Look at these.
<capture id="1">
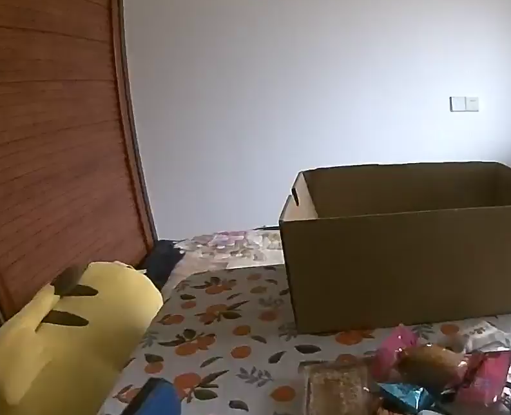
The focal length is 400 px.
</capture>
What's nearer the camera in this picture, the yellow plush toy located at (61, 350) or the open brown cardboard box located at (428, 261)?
open brown cardboard box
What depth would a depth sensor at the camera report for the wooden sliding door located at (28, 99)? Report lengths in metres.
0.77
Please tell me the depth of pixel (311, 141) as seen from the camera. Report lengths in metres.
2.16
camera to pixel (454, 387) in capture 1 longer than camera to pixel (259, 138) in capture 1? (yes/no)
No.
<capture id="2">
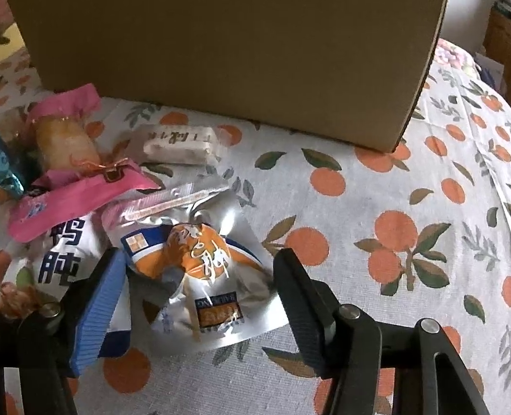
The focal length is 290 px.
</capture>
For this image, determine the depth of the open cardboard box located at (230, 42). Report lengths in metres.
0.14
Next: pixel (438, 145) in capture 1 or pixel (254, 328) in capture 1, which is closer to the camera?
pixel (254, 328) in capture 1
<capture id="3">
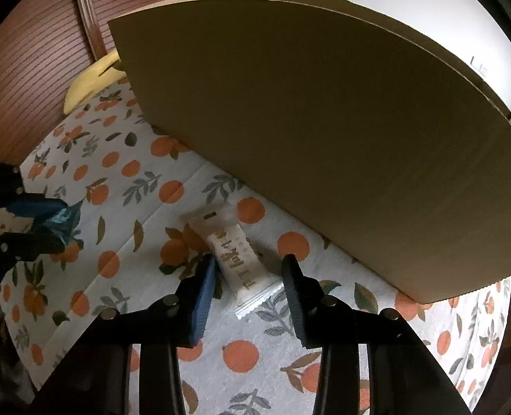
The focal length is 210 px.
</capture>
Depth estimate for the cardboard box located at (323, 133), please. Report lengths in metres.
0.07
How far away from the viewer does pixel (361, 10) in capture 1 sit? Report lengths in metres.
1.93
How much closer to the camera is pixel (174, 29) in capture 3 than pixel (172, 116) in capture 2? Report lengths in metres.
0.12
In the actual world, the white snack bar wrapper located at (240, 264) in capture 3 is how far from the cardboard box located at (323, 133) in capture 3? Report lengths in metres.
0.08
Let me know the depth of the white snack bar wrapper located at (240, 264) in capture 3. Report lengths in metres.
0.11
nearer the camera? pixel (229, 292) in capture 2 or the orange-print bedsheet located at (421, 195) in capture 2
pixel (229, 292) in capture 2
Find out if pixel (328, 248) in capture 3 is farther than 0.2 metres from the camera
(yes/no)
No.
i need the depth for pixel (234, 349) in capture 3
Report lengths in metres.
0.10
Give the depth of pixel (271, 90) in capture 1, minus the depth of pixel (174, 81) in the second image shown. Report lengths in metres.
1.95
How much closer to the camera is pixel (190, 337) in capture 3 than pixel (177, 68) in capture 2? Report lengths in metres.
0.11
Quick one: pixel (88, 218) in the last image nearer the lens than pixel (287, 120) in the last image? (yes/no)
No.
